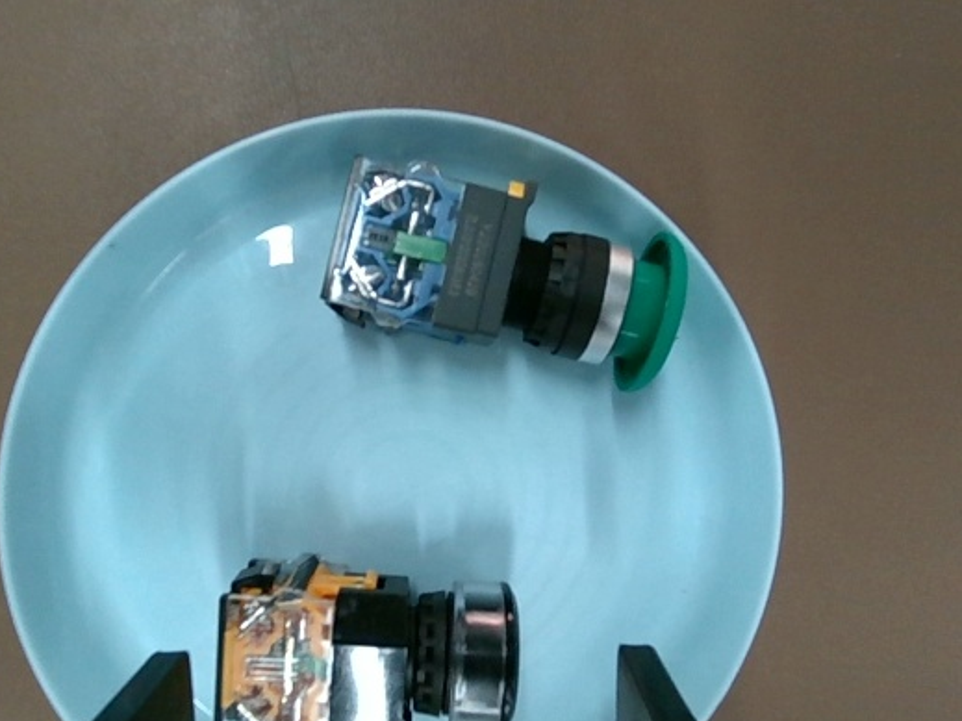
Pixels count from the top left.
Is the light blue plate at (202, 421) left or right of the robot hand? left
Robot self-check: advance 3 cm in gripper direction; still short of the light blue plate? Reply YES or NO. NO
